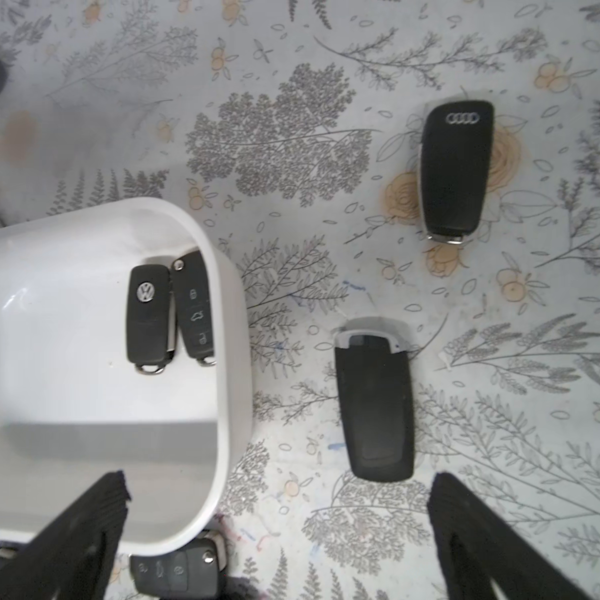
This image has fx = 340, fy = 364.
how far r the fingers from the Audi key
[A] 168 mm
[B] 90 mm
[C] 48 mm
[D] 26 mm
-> A
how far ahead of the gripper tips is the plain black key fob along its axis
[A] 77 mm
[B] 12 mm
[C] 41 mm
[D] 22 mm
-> A
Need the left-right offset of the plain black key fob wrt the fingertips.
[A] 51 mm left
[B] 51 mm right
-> B
